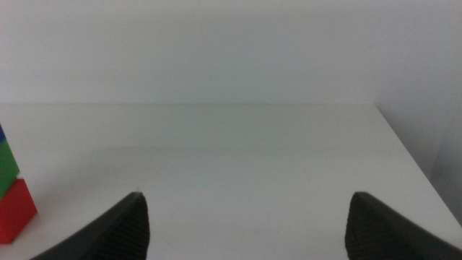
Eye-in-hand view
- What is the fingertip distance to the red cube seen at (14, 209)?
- My estimate: 33.4 centimetres.
